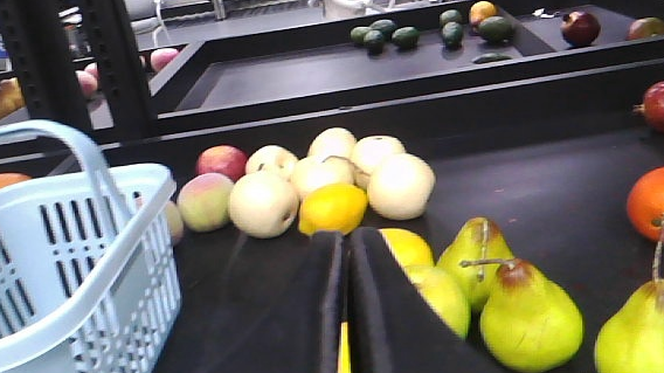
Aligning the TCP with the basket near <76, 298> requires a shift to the left.
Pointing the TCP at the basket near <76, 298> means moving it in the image down.
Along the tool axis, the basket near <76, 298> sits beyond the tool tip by 220 millimeters.
